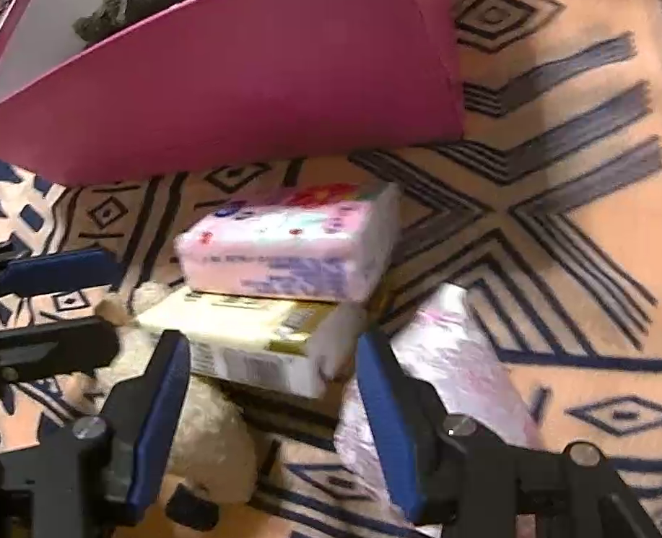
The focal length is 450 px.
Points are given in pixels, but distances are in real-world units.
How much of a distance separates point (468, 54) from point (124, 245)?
21.9 cm

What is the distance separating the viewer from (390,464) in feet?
0.283

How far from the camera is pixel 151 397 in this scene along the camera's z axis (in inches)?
3.28

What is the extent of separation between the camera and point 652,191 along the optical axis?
5.43 inches

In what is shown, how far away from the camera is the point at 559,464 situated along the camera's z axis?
0.239 feet

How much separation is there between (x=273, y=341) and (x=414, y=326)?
4.7 centimetres

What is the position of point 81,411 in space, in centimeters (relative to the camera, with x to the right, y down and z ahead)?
(-14.5, 8.9, 22.5)

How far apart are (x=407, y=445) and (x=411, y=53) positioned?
0.111 m

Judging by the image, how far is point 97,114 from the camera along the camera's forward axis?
17.7cm

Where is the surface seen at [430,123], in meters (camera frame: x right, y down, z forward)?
(0.041, -0.056, 0.167)

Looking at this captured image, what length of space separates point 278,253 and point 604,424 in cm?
13.1

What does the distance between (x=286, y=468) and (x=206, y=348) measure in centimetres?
6.4

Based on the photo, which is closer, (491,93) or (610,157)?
(610,157)

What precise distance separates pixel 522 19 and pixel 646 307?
0.139 m

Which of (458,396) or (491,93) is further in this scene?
(491,93)

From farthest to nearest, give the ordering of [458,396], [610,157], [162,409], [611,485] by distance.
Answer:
1. [610,157]
2. [458,396]
3. [162,409]
4. [611,485]

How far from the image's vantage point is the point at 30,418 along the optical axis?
9.62 inches

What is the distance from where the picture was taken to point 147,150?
21.4cm

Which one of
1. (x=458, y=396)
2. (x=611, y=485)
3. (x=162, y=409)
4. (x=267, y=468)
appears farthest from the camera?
(x=267, y=468)

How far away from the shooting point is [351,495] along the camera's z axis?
0.157 metres

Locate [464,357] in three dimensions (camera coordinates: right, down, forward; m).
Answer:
(0.042, 0.028, 0.132)

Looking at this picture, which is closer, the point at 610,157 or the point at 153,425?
the point at 153,425

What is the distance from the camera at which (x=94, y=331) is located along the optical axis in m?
0.127
